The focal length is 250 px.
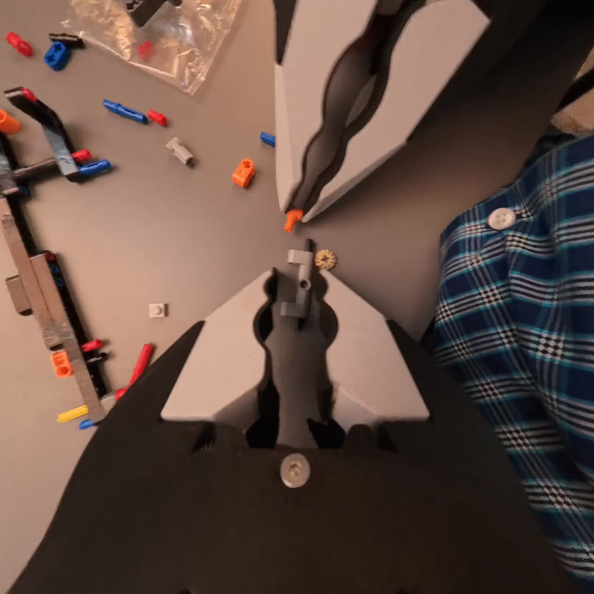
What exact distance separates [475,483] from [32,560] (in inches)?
3.20

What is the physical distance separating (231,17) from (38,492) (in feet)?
0.999

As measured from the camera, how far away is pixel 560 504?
95 millimetres

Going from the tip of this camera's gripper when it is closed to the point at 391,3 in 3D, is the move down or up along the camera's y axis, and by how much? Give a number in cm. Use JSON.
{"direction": "up", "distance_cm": 10.3}

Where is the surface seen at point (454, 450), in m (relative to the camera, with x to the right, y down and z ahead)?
(0.035, 0.034, 0.056)

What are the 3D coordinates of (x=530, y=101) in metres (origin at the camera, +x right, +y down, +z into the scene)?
(0.159, -0.133, 0.170)

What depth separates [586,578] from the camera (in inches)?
3.60

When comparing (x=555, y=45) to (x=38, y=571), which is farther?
(x=555, y=45)

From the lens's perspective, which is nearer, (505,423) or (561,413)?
(561,413)

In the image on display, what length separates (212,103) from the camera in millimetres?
155

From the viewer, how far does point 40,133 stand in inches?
5.78

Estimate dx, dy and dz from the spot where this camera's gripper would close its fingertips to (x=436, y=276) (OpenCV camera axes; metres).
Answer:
(0.090, 0.002, 0.010)

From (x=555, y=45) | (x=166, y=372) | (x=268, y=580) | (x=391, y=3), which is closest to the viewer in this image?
(x=268, y=580)

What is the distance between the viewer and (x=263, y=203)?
0.156 meters

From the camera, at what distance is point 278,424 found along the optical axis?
152 mm

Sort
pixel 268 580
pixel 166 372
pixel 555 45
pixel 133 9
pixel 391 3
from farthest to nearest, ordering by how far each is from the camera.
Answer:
pixel 555 45, pixel 133 9, pixel 391 3, pixel 166 372, pixel 268 580

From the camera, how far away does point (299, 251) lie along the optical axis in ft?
0.486

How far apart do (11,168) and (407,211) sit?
23.2 cm

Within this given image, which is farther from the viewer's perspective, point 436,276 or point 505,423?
point 436,276

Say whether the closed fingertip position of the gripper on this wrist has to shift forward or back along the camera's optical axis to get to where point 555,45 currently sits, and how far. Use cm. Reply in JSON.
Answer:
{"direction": "forward", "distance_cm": 2.1}

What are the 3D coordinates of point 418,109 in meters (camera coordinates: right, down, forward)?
(0.050, -0.078, 0.103)

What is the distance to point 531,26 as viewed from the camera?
17.2cm

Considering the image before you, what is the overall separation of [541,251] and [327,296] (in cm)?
8.7

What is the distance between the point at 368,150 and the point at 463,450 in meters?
0.117

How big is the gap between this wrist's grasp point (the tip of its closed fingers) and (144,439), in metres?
0.111

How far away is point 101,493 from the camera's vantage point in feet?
0.161

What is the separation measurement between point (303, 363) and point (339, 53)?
0.146 metres
